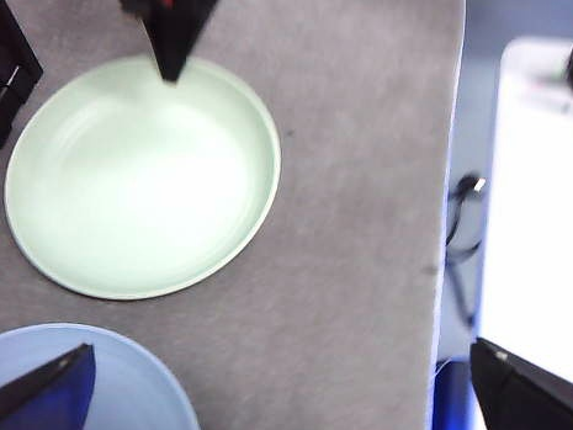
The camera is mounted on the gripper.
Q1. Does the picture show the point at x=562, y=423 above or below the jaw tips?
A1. Below.

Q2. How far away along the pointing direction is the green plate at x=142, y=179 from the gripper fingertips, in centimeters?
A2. 31.8 cm forward.

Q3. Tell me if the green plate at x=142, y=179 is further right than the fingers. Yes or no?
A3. no

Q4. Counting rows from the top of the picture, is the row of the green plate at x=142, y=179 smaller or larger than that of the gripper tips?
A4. Smaller.

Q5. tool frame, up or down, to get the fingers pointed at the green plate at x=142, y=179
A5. Down.

